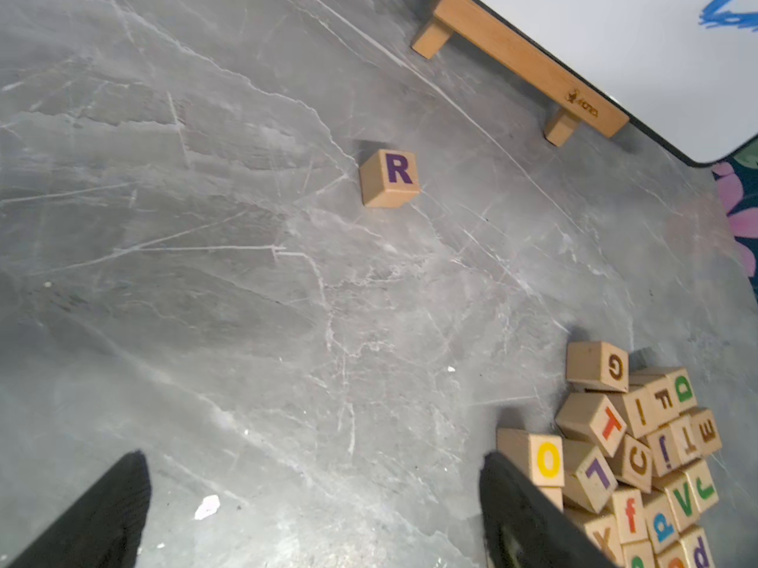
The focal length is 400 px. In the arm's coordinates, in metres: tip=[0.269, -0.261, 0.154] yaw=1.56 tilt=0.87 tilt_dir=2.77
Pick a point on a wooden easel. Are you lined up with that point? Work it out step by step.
Wooden easel: at (460, 17)
Spot straight below the gripper: (222, 426)
Offset right in the picture ≈ 0.149 m
Offset up in the picture ≈ 0.273 m
Picture right, in the arm's axes = (cos(yaw), sin(yaw)) = (cos(1.56), sin(1.56)) = (0.011, 1.000)
Picture up, in the arm's axes = (-sin(yaw), cos(yaw)) = (-1.000, 0.011)
Move = offset right × picture right + offset up × picture up = 0.149 × (0.011, 1.000) + 0.273 × (-1.000, 0.011) = (-0.271, 0.152) m
Goal = tip + move = (0.269, -0.261) + (-0.271, 0.152) = (-0.002, -0.109) m
Distance to move = √((-0.271)² + 0.152²) = 0.311 m
Lined up (within 0.02 m)? 0.311 ≥ 0.02, so no
